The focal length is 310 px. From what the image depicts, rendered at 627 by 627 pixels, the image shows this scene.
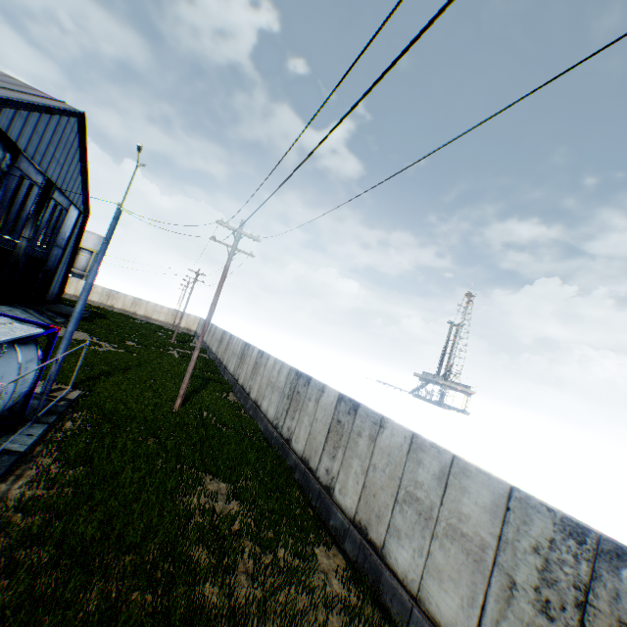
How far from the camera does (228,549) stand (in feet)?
23.0

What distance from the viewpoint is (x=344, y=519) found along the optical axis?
873 centimetres

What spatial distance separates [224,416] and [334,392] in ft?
25.5

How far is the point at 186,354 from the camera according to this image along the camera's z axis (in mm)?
33000

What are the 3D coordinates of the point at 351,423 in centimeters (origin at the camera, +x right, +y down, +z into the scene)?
(119, 348, 991)

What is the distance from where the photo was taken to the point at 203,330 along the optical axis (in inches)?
591

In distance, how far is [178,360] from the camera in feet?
89.9

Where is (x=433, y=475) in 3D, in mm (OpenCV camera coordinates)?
(2620, 3540, 6844)

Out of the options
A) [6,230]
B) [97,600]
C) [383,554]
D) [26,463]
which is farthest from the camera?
[6,230]

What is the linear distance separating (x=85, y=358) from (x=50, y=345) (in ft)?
36.0

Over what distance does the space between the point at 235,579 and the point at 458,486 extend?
4970 mm

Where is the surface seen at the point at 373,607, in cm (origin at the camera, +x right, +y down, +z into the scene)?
(132, 643, 685)

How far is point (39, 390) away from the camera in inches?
480

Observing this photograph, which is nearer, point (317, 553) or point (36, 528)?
point (36, 528)

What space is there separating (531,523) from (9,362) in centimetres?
1125

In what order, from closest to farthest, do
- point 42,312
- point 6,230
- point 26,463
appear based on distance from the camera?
point 26,463 → point 6,230 → point 42,312

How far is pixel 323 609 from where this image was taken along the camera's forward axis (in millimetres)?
6445

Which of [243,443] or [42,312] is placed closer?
[243,443]

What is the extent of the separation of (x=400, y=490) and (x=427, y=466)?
40.0 inches

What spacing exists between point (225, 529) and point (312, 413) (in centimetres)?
517

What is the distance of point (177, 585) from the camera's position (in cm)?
552

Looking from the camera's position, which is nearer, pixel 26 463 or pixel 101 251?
pixel 26 463

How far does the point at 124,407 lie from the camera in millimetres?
12523
